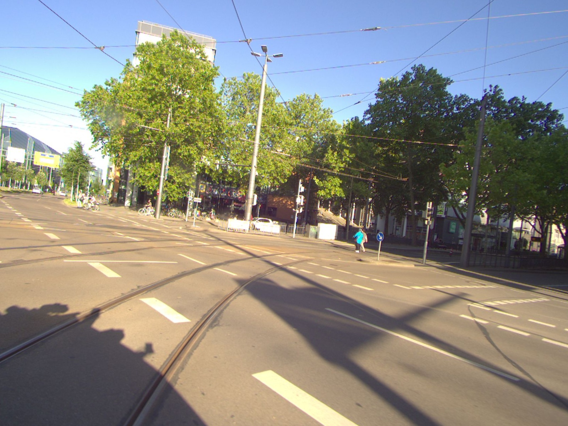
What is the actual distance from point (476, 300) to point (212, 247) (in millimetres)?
9544

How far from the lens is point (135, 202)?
60.7 metres

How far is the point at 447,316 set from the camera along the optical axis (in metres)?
7.46

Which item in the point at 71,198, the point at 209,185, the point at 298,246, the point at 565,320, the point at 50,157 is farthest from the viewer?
the point at 209,185

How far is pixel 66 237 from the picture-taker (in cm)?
1155

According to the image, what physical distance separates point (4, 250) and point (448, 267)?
21.0 m

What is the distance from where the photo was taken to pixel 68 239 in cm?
1102

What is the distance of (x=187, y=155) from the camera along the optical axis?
3888 cm

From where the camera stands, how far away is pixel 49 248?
29.4 ft

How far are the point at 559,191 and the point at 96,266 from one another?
3885cm

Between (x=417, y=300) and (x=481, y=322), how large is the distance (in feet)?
5.28

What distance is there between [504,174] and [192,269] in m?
22.9

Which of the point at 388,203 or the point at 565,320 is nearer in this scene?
the point at 565,320

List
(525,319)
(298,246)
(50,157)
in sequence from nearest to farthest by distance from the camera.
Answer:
1. (525,319)
2. (298,246)
3. (50,157)

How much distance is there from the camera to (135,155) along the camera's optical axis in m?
37.8

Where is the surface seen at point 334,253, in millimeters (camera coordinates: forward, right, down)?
(19912, 2863, 2216)

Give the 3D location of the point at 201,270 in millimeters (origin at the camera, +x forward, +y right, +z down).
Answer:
(8638, -2070, 1390)

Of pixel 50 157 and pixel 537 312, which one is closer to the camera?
pixel 537 312

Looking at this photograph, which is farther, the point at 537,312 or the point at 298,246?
the point at 298,246

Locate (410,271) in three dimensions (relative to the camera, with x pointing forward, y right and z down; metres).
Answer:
(15.63, 5.55, 2.50)

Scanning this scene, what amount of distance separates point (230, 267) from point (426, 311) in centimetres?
510

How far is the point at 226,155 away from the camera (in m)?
47.4

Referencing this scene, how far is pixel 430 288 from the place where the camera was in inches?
450
